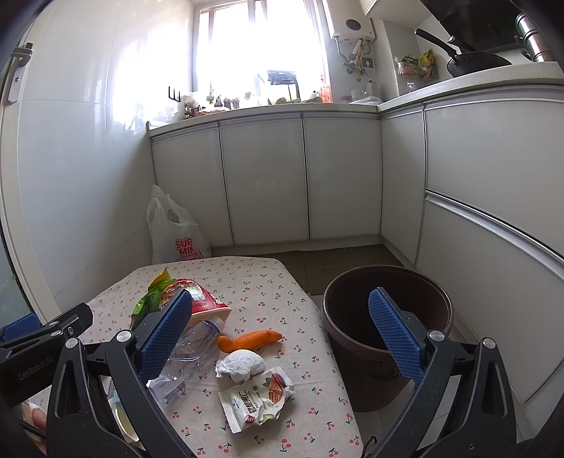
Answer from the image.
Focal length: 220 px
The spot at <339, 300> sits 43 cm from the camera.
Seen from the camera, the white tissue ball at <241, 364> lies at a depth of 24 cm.
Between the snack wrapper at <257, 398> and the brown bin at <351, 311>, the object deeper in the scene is the brown bin.
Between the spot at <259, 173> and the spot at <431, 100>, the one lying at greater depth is the spot at <259, 173>.
